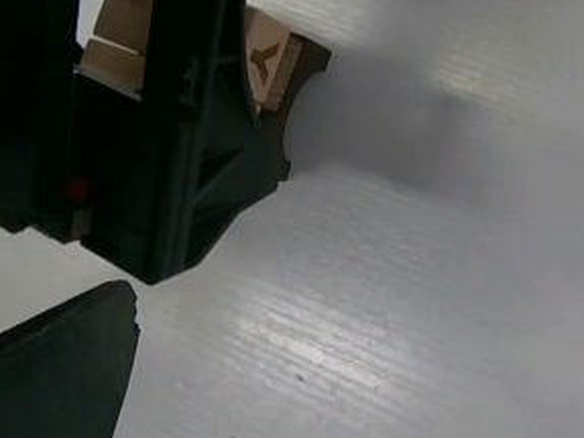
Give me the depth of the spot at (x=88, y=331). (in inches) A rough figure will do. Roughly 5 in
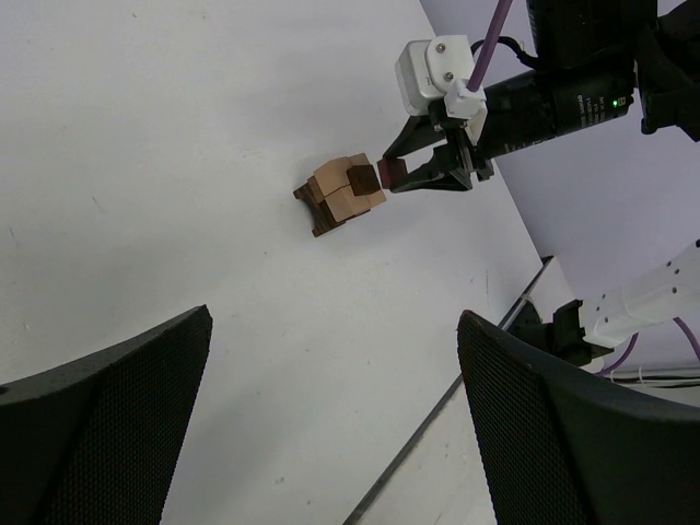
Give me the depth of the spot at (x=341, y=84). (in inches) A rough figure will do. Roughly 24 in
